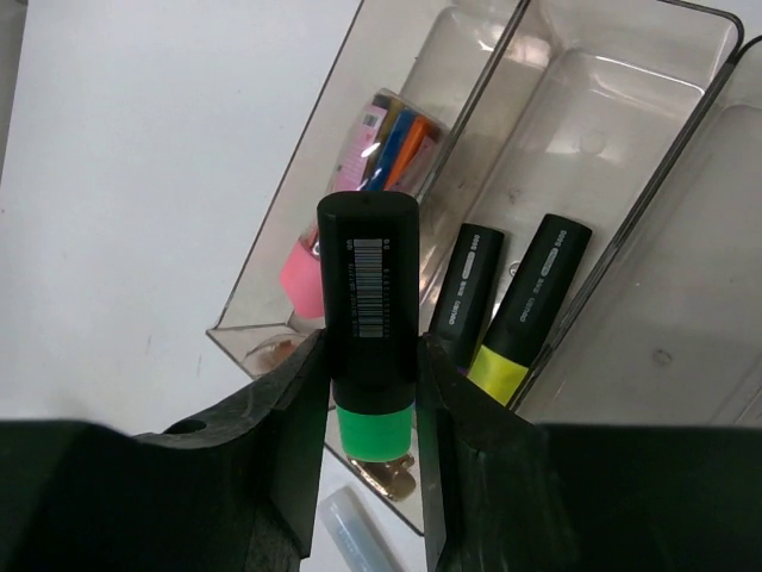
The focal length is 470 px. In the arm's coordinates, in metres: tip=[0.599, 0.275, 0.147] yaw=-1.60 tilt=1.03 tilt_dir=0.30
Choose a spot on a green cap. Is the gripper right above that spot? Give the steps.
Green cap: at (372, 437)
Going straight down, the gripper lands at: (373, 342)
Offset right in the image ≈ 0.000 m
Offset up in the image ≈ -0.030 m
Image right, in the arm's axes = (cos(yaw), sin(yaw)) = (cos(-1.60), sin(-1.60)) = (-0.029, -1.000)
Image up, in the arm's axes = (-sin(yaw), cos(yaw)) = (1.000, -0.029)
Move = offset right × image right + offset up × image up = 0.000 × (-0.029, -1.000) + (-0.030) × (1.000, -0.029) = (-0.030, 0.001) m
New position = tip + move = (0.599, 0.275) + (-0.030, 0.001) = (0.569, 0.276) m
Length of the move = √((-0.030)² + 0.001²) = 0.030 m
Lined up (within 0.02 m)? 0.030 ≥ 0.02, so no
